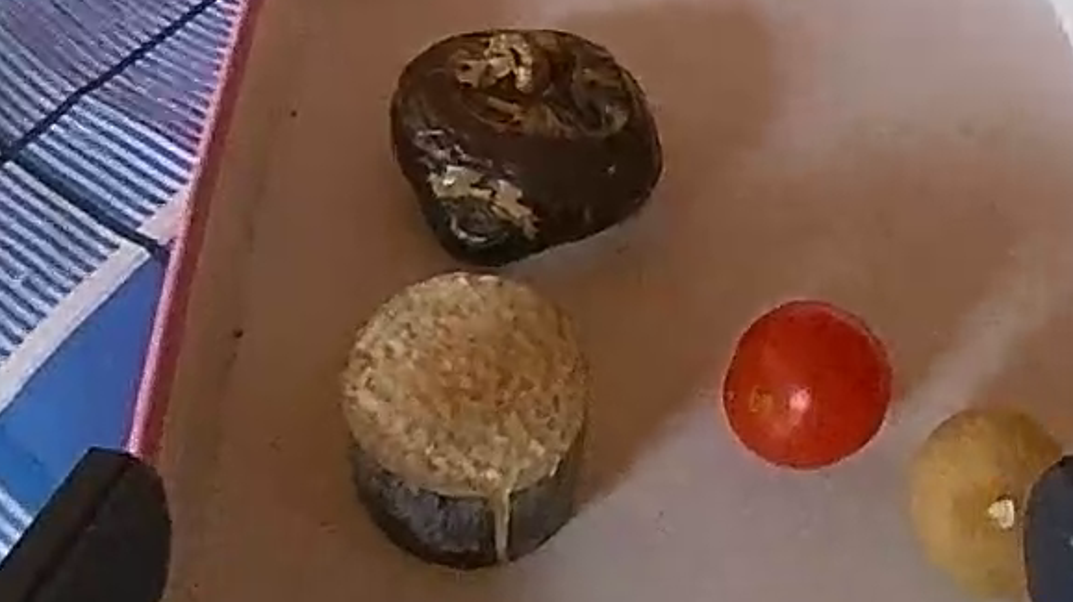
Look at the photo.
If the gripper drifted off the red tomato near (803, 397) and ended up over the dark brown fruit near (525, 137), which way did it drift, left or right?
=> left
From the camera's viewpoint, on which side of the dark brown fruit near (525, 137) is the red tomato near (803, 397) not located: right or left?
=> left
